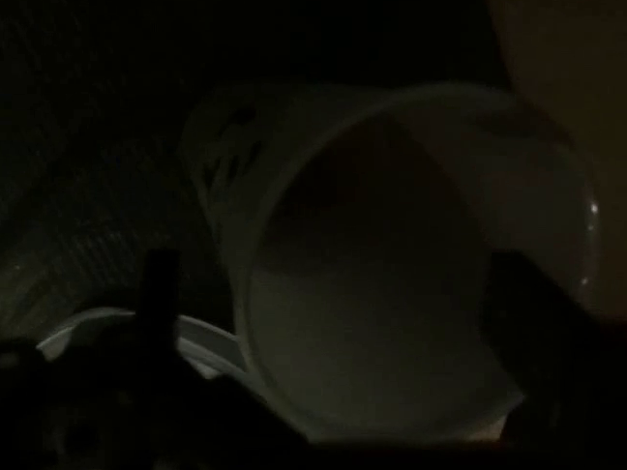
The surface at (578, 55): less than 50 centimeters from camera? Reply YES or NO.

YES

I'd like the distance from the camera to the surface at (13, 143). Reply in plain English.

Looks like 29.8 centimeters.

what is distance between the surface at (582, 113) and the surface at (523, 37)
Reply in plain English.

My estimate is 4.3 centimeters.

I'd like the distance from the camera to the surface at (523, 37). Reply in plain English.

33.6 centimeters from the camera.

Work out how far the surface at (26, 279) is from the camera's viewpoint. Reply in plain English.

Roughly 32.0 centimeters.

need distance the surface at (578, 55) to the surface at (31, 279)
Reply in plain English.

The distance is about 26.0 centimeters.

